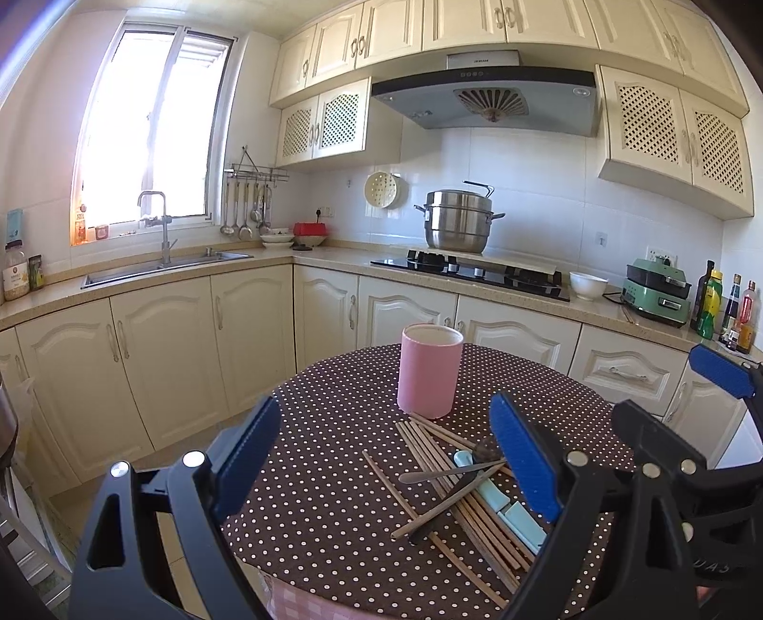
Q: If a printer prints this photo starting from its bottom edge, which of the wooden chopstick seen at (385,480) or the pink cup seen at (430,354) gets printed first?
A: the wooden chopstick
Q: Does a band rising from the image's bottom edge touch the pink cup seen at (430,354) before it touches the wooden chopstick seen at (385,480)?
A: no
